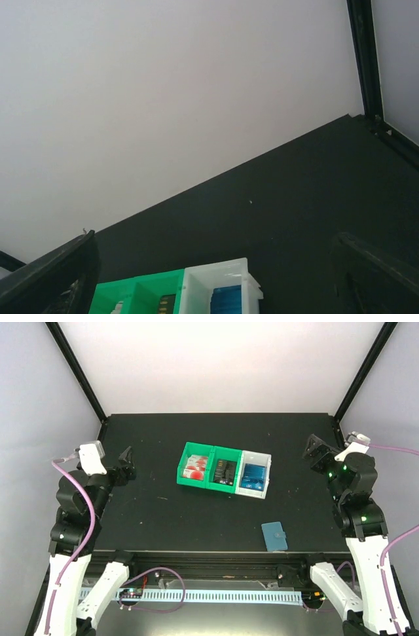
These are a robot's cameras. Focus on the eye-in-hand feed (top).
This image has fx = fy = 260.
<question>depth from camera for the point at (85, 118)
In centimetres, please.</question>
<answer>approx. 59.2 centimetres</answer>
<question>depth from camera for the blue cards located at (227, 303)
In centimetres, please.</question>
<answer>approx. 44.7 centimetres</answer>
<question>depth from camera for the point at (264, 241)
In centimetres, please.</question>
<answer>approx. 51.4 centimetres</answer>
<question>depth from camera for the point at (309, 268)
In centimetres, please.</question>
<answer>approx. 43.6 centimetres</answer>
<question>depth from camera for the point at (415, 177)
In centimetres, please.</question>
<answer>approx. 45.7 centimetres</answer>
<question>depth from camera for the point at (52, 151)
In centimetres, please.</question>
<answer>approx. 63.8 centimetres</answer>
